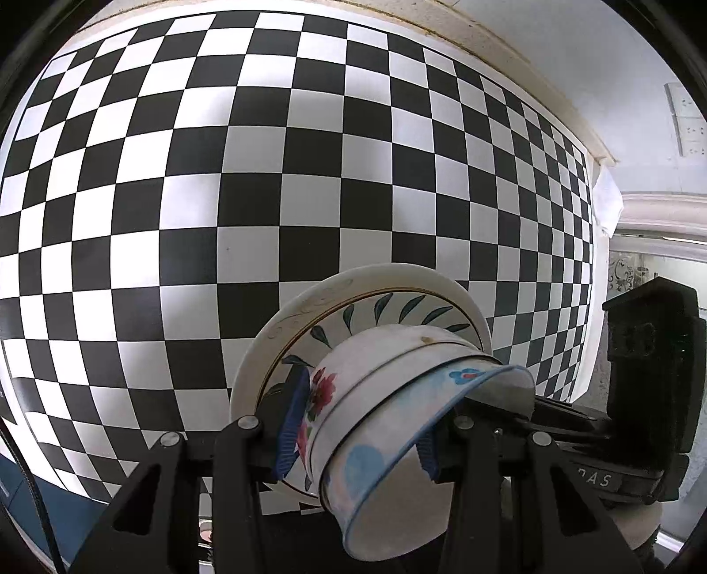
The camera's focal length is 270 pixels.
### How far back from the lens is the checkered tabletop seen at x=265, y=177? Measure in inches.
6.2 in.

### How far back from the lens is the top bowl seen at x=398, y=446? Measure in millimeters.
68 mm.

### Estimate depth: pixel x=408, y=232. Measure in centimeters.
19.9 cm.

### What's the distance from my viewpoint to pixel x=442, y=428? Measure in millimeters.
75 mm.

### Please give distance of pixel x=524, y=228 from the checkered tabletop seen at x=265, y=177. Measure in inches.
10.3 in.

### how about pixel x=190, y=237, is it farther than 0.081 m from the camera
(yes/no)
Yes.

